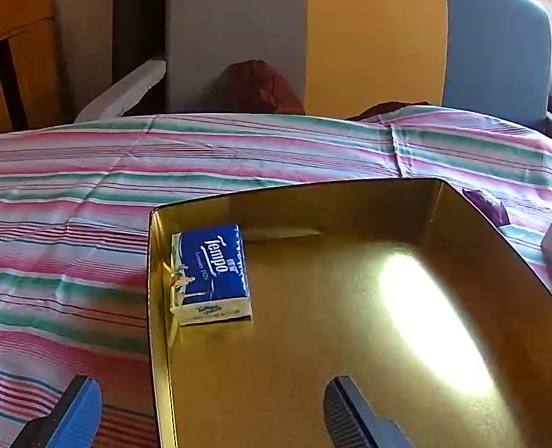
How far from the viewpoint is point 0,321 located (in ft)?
0.83

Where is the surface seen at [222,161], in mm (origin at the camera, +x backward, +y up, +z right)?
(-465, 77, -63)

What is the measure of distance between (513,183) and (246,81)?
26.56 inches

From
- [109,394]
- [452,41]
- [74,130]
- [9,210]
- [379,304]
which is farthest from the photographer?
[452,41]

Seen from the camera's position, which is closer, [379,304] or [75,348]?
[75,348]

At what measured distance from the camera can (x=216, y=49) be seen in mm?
970

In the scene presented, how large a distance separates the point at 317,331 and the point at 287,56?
0.87m

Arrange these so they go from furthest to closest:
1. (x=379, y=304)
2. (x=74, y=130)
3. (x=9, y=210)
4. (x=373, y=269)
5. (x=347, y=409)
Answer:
(x=74, y=130) > (x=9, y=210) > (x=373, y=269) > (x=379, y=304) > (x=347, y=409)

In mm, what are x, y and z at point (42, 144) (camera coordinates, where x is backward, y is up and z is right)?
(-520, 136, -357)

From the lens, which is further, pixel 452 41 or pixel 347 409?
pixel 452 41

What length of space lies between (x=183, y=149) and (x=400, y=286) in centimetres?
32.0

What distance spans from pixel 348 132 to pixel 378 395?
39.7cm

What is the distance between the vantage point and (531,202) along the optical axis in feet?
1.53

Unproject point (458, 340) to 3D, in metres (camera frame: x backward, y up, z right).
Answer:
(-0.269, -0.084, 0.145)

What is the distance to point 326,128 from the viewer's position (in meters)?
0.55

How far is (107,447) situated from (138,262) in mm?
167

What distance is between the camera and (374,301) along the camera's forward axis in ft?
0.97

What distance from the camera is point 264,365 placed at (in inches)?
9.66

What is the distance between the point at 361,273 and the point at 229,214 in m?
0.12

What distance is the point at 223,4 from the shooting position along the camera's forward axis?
923 millimetres

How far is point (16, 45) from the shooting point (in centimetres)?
91.8

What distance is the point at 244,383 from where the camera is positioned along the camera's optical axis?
0.23m

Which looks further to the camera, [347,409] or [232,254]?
[232,254]
